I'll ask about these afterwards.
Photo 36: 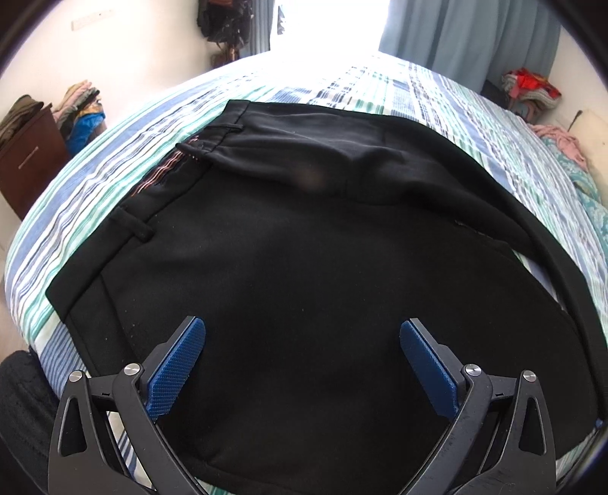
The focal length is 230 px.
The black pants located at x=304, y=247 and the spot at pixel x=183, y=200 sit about 0.107 meters from each other.
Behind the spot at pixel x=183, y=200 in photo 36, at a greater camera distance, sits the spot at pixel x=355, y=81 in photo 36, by 0.277 meters.
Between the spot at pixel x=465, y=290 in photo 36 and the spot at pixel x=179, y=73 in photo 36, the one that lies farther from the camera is the spot at pixel x=179, y=73 in photo 36.
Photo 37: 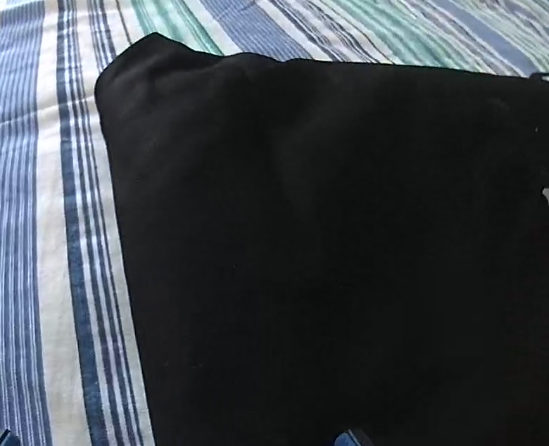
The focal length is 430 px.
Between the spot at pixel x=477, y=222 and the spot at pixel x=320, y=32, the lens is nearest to the spot at pixel x=477, y=222.
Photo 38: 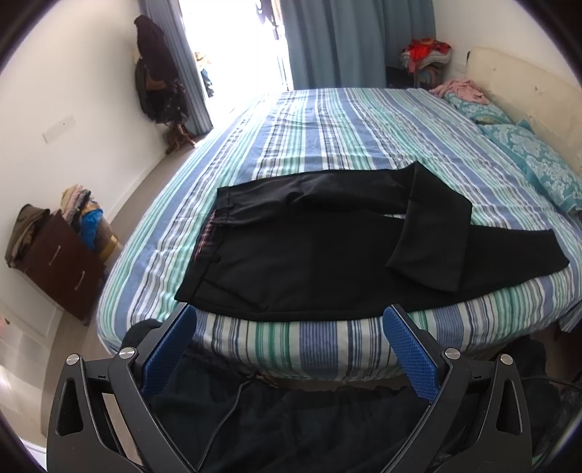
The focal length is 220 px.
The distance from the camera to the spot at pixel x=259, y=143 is 0.791 meters.
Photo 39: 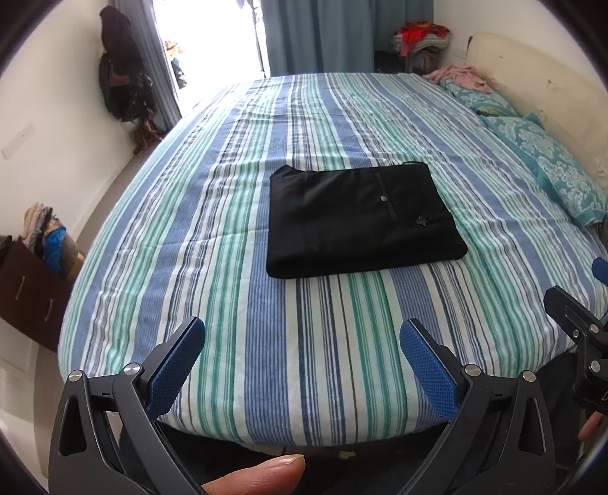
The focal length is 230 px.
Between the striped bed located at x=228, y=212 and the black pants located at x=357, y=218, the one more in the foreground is the black pants.
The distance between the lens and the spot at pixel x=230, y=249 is 0.380 meters.
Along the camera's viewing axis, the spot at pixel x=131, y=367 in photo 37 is 0.147 meters out.
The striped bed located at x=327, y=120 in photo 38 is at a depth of 0.887 meters.
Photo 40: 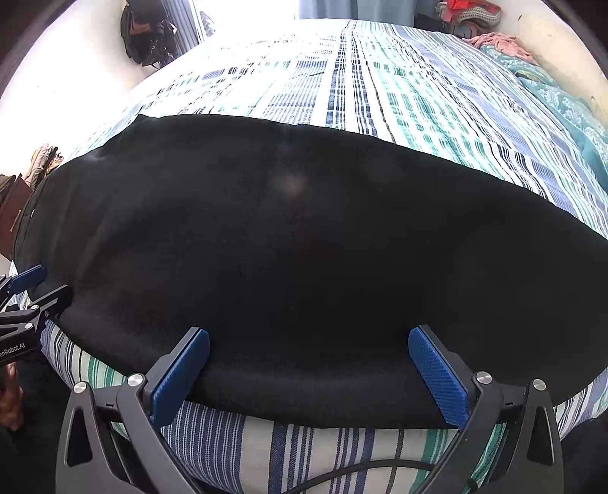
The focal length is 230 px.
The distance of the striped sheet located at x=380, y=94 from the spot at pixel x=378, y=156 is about 0.176 meters.
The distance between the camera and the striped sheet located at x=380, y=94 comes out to 0.231 meters.
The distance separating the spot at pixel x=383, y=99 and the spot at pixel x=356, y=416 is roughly 0.307 meters.
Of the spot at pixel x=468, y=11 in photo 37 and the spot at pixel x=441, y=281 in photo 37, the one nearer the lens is the spot at pixel x=441, y=281 in photo 37.
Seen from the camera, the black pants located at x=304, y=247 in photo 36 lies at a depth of 0.148 meters.
